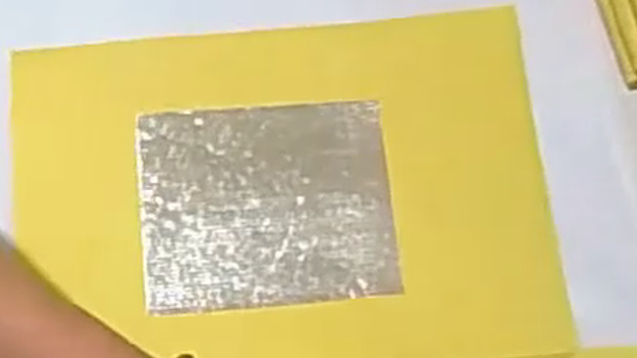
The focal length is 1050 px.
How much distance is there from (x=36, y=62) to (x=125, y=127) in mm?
52

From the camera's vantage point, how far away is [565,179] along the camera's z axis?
48.1 cm

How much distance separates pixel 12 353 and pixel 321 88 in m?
0.201

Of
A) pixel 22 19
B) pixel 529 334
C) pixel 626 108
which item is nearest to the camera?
pixel 529 334

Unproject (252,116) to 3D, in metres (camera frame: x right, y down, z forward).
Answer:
(-0.029, -0.027, 0.465)

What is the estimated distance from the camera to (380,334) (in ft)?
1.424

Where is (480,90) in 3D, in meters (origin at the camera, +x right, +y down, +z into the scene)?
(0.071, -0.039, 0.473)

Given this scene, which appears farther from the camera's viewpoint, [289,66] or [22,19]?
[22,19]

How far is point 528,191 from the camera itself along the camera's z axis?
45.9cm

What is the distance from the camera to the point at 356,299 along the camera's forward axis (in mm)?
440

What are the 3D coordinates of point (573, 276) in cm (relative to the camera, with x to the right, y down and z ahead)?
(11.0, 4.3, 46.5)

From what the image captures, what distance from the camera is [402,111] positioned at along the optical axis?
18.52 inches

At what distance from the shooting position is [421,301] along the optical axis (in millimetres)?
441

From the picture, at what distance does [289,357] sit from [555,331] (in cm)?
11.0

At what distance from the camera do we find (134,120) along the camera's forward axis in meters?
0.459

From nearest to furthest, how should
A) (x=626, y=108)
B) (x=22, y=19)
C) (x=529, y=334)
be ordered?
1. (x=529, y=334)
2. (x=626, y=108)
3. (x=22, y=19)

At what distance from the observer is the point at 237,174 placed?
45.7 cm

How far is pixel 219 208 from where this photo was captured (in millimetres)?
450

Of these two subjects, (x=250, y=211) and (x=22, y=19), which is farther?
(x=22, y=19)

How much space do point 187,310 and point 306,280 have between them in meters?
0.052

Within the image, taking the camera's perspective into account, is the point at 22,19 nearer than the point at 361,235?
No

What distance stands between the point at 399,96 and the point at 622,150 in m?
0.103

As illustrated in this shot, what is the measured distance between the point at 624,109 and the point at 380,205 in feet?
0.399
